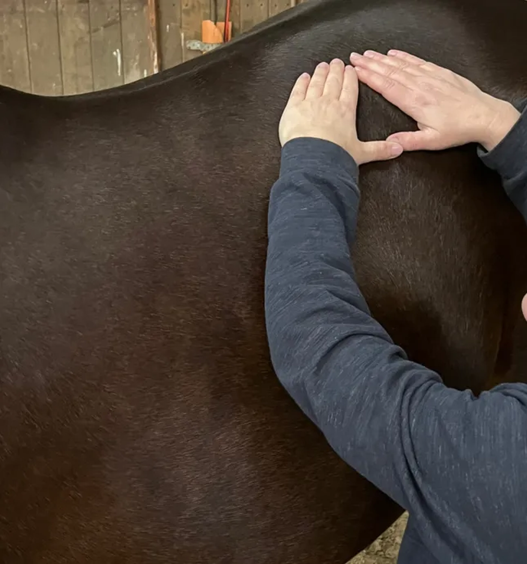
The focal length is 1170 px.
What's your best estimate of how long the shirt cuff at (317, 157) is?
~0.09 m
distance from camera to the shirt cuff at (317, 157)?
~1.44 m
